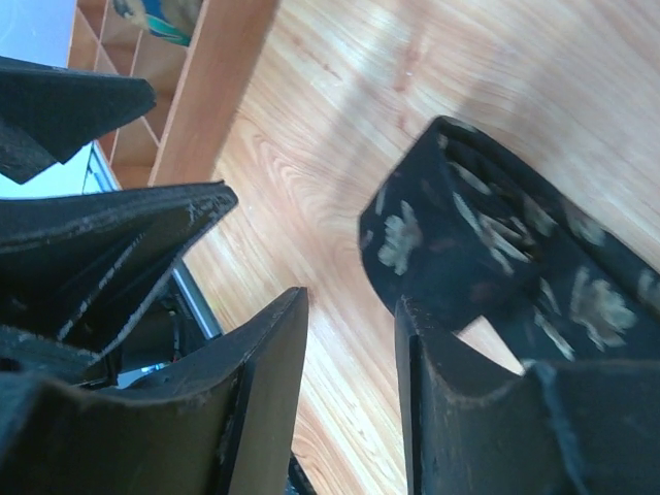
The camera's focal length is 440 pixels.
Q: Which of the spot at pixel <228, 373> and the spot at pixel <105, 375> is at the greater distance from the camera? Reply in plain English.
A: The spot at pixel <105, 375>.
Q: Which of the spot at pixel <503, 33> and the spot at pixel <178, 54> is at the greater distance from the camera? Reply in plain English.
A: The spot at pixel <178, 54>.
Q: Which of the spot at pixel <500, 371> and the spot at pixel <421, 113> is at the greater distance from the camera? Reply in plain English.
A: The spot at pixel <421, 113>.
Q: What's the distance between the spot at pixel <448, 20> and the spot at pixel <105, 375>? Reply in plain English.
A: That's roughly 389 millimeters.
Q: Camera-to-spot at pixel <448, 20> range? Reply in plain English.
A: 226 millimeters from the camera.
